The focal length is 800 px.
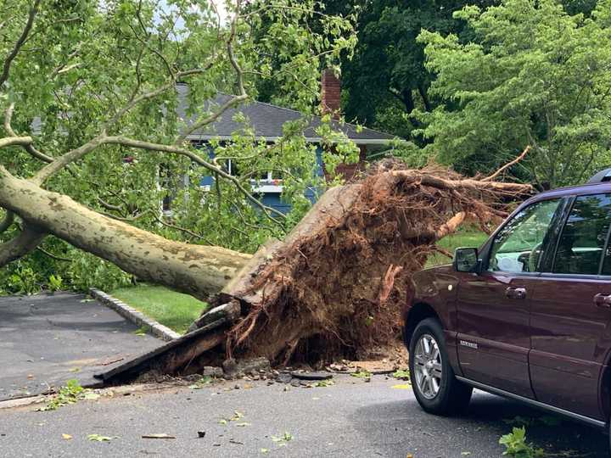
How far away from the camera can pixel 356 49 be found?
41000mm

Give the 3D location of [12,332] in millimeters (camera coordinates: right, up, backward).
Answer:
(-4512, -1587, -12352)

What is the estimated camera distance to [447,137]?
24.2 m

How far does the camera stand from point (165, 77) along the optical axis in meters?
14.6

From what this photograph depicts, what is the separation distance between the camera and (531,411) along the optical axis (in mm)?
6570

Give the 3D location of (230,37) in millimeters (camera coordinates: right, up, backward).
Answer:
(-1331, 3392, -14227)

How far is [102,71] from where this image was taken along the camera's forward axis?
45.6 ft

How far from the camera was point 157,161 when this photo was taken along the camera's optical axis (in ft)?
52.4

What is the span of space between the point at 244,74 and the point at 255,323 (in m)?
8.14

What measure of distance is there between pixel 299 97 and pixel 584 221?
1050 cm

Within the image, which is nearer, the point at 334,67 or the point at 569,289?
the point at 569,289

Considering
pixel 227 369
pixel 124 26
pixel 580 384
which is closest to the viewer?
pixel 580 384

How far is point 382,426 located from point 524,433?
3.64ft

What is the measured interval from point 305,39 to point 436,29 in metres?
23.8

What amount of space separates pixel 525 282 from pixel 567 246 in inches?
15.1

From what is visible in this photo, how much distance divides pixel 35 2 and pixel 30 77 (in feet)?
4.04

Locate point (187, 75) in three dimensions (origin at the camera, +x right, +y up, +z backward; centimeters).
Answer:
(-217, 282, -1470)

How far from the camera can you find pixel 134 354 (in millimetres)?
9938

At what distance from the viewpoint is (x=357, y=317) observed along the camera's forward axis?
9414 millimetres

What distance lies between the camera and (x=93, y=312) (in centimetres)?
1444

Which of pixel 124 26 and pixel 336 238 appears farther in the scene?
pixel 124 26

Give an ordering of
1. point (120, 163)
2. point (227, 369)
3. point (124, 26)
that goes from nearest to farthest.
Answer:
1. point (227, 369)
2. point (124, 26)
3. point (120, 163)

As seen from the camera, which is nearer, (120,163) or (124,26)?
(124,26)
